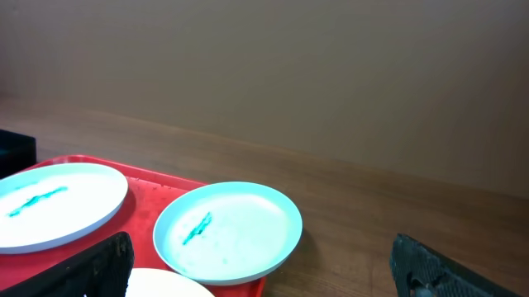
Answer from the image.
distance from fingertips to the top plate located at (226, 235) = 0.262 m
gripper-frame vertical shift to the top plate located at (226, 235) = 0.173 m down
